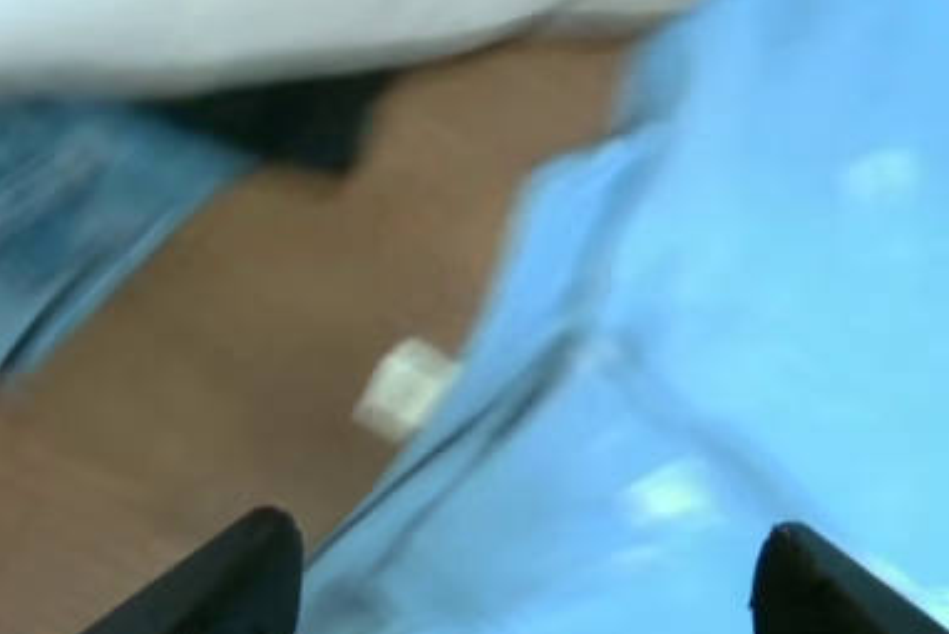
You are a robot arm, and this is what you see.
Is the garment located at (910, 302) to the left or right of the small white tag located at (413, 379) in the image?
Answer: Right
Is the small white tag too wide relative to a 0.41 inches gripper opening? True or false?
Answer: True
